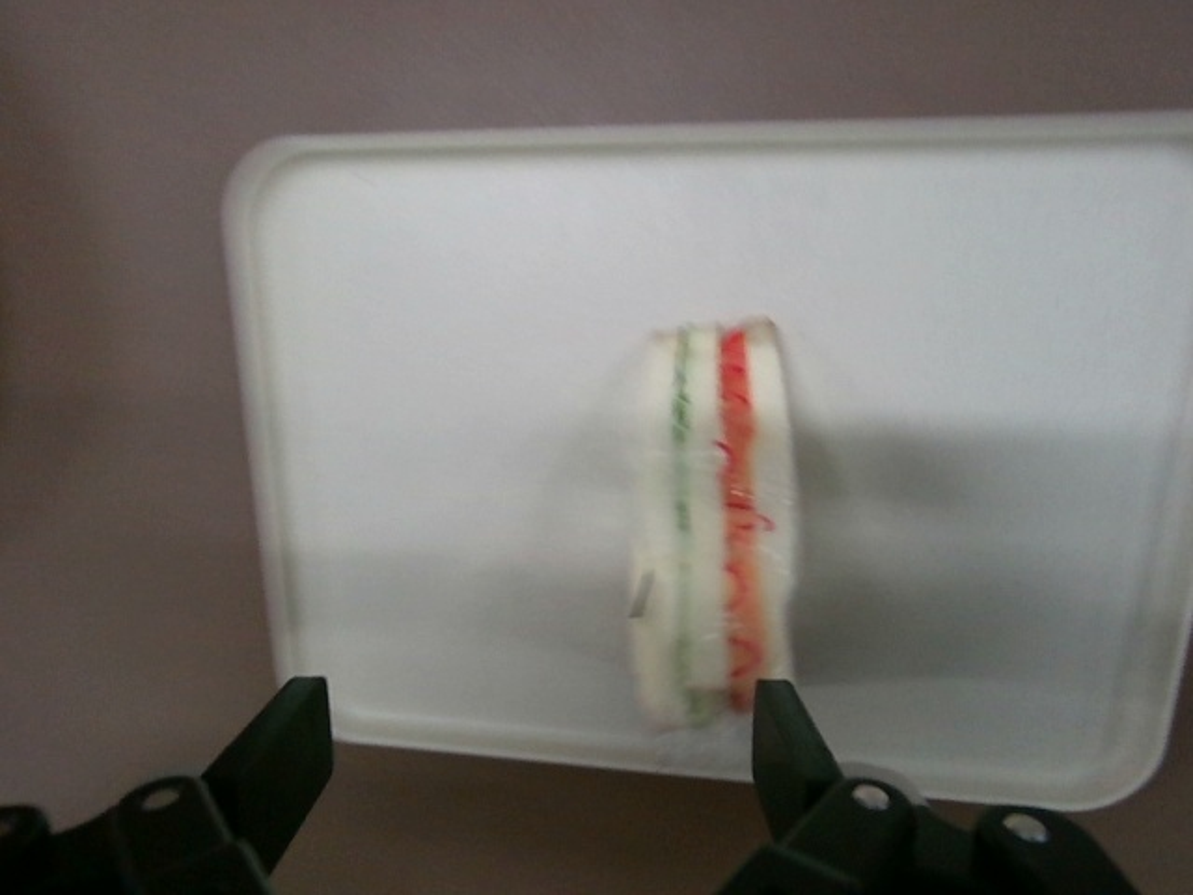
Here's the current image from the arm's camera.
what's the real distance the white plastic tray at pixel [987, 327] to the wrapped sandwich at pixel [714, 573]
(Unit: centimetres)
14.0 cm
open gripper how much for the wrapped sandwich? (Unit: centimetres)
5.2 cm
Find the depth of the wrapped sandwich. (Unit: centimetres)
23.3 cm
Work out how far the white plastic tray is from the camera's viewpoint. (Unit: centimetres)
26.6 cm
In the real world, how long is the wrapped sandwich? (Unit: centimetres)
14.3 cm
